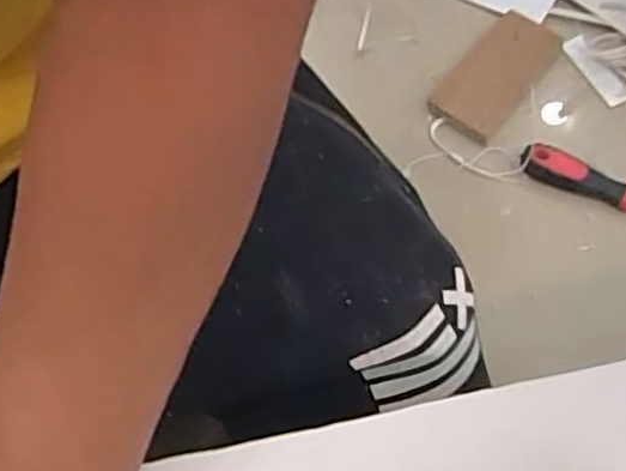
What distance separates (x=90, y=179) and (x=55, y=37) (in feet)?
0.14

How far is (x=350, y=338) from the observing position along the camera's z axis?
43.4cm

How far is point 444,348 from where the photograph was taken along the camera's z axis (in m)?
0.45

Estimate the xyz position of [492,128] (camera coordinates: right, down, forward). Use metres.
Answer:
(0.165, -0.097, 0.708)

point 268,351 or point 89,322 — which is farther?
point 268,351

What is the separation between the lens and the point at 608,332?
0.60 m

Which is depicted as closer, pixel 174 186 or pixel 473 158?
pixel 174 186

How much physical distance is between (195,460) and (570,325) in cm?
40.2

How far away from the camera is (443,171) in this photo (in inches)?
28.00

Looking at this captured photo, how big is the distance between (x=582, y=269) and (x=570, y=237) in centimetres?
3.1

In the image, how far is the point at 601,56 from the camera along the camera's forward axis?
2.461 feet

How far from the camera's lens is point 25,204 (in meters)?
0.26

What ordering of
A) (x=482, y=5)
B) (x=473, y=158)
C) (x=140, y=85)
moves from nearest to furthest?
(x=140, y=85), (x=473, y=158), (x=482, y=5)

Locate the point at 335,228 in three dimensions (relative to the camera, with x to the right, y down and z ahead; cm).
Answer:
(1.4, -0.3, 43.5)

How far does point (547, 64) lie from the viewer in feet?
2.40

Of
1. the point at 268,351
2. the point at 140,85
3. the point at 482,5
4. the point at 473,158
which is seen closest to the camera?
the point at 140,85

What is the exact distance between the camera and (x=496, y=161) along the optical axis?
702mm

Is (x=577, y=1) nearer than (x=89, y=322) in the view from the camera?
No

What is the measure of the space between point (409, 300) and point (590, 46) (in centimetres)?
44.4

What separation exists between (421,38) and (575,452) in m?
0.49

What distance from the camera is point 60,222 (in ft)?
0.83

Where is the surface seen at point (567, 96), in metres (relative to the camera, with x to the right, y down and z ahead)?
(0.249, -0.135, 0.748)

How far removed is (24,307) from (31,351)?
1.4 centimetres
